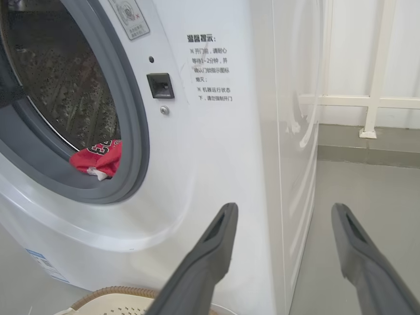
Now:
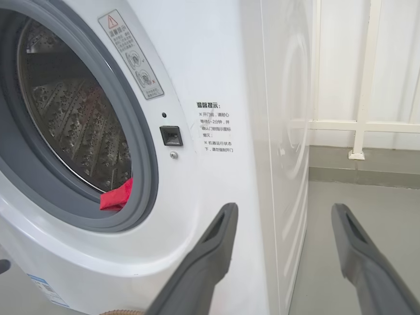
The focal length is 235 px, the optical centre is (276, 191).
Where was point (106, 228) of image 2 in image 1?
[98, 199]
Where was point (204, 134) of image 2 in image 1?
[197, 78]
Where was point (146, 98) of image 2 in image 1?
[130, 38]
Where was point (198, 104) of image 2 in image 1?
[189, 38]
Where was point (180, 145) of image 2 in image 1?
[171, 97]
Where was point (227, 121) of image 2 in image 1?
[224, 59]
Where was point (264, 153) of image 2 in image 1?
[270, 106]
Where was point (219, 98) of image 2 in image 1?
[215, 30]
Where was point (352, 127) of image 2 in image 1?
[365, 103]
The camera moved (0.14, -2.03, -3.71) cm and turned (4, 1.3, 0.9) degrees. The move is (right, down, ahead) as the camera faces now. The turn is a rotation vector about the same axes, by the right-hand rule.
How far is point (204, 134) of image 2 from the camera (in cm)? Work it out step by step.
Same point in image 1: (197, 78)
Lens distortion: small
Corrected for the turn = (197, 78) rotated by (-4, -1.3, -0.9) degrees = (192, 98)
Shift in y = 98 − 134 = -36 px
Pixels from centre = 98 − 191 = -93 px
Depth = (focal length × move down − pixels from centre × move ahead) ÷ shift = (235 × (-2.03) − (-93) × (-3.71)) ÷ (-36) = (-477.05 − 345.03) ÷ (-36) = -822.08 ÷ (-36) = 22.8 cm
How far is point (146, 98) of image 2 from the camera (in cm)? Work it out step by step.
Same point in image 1: (130, 38)
Lens distortion: too large to triangulate
Estimated depth ≈ 24.2 cm
